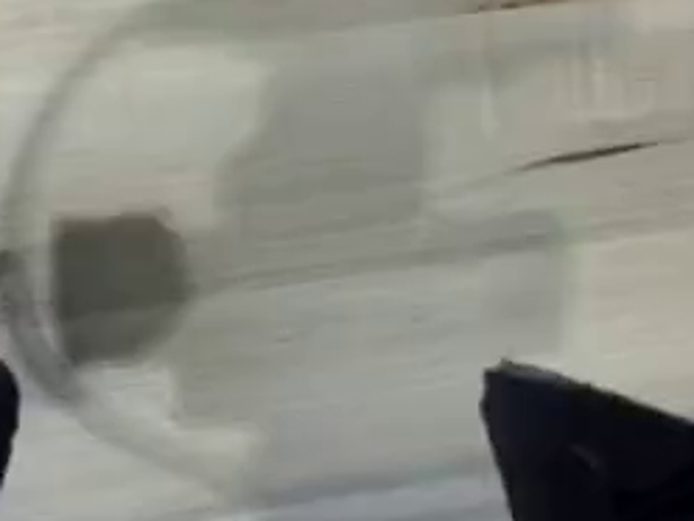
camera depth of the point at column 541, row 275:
41 centimetres
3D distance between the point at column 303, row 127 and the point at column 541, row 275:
11 centimetres
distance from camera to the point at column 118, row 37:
37 centimetres
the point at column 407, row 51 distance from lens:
39 centimetres
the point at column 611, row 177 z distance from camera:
41 centimetres
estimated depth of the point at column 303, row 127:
38 centimetres
